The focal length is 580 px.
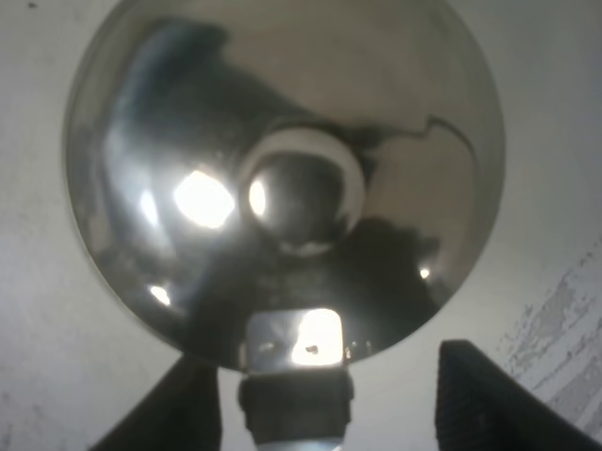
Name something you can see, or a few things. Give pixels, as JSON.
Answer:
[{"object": "domed lid", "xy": [407, 174]}]

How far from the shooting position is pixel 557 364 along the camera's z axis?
0.205 meters

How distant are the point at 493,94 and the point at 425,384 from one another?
0.099 meters

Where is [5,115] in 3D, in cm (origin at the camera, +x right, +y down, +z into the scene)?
(-8.9, -3.3, 17.9)

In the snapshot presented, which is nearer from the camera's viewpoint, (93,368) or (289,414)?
(289,414)

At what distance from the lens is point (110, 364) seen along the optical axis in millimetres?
194

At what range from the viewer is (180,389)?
0.327 ft

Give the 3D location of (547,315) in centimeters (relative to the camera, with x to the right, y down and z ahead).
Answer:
(8.4, 3.1, 20.2)

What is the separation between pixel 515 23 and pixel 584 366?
4.66 inches

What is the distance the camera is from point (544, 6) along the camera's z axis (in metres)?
0.186

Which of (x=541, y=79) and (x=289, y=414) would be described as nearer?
(x=289, y=414)

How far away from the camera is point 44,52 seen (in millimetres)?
177

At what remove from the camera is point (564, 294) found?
0.201 m

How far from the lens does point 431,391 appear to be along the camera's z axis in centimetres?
20.4

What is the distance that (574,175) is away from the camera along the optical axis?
0.195 meters

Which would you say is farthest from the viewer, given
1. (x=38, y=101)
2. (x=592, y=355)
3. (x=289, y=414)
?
(x=592, y=355)

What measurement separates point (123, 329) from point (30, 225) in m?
0.044

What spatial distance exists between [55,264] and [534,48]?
16.7 centimetres
